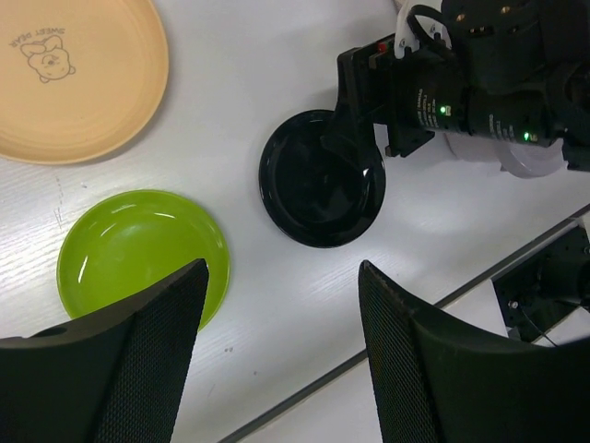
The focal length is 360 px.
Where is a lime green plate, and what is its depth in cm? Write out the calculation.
Pixel: (138, 235)
Edge pixels: (61, 250), (228, 262)
Size in pixels = sqrt((228 - 61)**2 + (262 - 250)**2) = 167 px
Actual size ~ 15.0 cm
Depth = focal length * actual size / size in pixels = 360 * 15.0 / 167 = 32.3 cm
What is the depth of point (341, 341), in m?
0.425
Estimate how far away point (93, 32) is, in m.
0.332
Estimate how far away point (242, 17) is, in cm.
37.9
